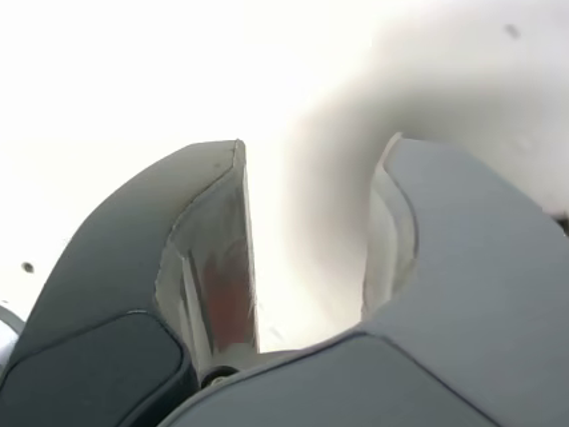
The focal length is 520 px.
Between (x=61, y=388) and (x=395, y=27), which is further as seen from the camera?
(x=395, y=27)

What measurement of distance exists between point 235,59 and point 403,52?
0.083 meters

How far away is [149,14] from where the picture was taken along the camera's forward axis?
25.7 cm

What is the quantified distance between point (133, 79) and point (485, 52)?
0.177 meters

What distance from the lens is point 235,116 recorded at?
0.276 metres

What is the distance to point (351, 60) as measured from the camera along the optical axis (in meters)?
0.256

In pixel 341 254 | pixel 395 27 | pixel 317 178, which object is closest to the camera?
pixel 395 27

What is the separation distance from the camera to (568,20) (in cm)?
23.8

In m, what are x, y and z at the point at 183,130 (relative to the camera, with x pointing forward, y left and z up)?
(0.283, 0.056, 0.046)

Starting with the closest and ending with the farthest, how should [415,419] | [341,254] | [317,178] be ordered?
[415,419] → [317,178] → [341,254]

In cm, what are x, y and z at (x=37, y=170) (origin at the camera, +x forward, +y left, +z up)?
(30.7, 15.2, 2.7)

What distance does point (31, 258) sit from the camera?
33.9 cm

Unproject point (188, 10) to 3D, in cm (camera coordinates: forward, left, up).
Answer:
(25.4, 4.8, 10.2)

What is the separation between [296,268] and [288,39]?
5.25 inches

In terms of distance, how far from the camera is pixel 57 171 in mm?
306

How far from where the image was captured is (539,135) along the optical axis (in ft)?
0.861

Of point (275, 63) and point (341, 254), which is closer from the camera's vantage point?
point (275, 63)

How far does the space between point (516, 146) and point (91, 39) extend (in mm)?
225

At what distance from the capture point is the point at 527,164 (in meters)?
0.270

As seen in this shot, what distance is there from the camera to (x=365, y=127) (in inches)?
10.66

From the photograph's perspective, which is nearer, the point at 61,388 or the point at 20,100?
the point at 61,388

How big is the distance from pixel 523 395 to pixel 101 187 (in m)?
0.285
